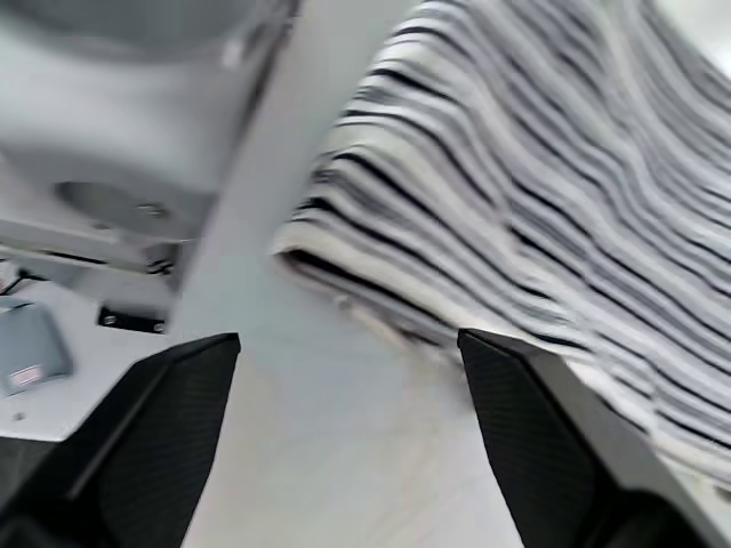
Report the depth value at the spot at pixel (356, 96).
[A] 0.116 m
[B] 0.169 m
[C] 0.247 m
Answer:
[A]
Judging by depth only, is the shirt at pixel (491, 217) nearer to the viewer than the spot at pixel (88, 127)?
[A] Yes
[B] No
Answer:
[B]
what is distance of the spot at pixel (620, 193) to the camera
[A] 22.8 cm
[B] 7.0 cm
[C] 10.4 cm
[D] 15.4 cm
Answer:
[D]
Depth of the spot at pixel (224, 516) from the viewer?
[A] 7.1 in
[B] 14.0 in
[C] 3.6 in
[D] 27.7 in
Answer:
[C]
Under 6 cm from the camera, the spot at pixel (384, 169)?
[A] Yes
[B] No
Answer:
[B]
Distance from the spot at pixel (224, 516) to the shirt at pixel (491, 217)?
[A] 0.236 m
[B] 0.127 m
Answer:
[B]
